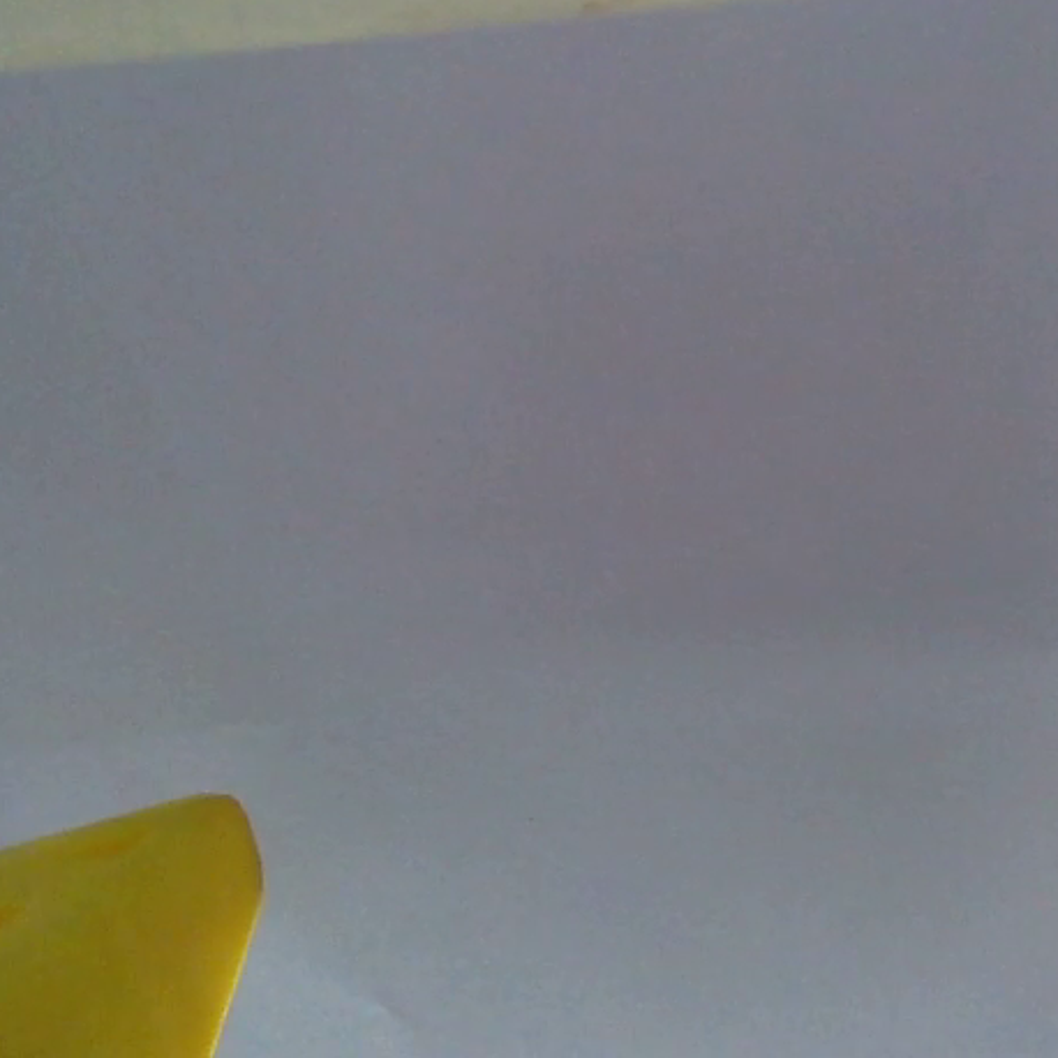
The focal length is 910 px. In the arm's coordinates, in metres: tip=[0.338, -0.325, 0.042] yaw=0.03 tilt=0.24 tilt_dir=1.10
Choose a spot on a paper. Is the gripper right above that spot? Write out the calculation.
Paper: at (671, 479)
Spot straight below the gripper: (650, 744)
Gap right in the picture ≈ 0.003 m
Gap up in the picture ≈ 0.034 m
Picture right, in the arm's axes = (cos(yaw), sin(yaw)) = (cos(0.03), sin(0.03)) = (1.000, 0.030)
Picture up, in the arm's axes = (-sin(yaw), cos(yaw)) = (-0.030, 1.000)
Move = gap right × picture right + gap up × picture up = 0.003 × (1.000, 0.030) + 0.034 × (-0.030, 1.000) = (0.002, 0.034) m
Target = tip + move = (0.338, -0.325) + (0.002, 0.034) = (0.340, -0.291) m
Length of the move = √(0.002² + 0.034²) = 0.034 m
Lined up (within 0.02 m)? 0.034 ≥ 0.02, so no
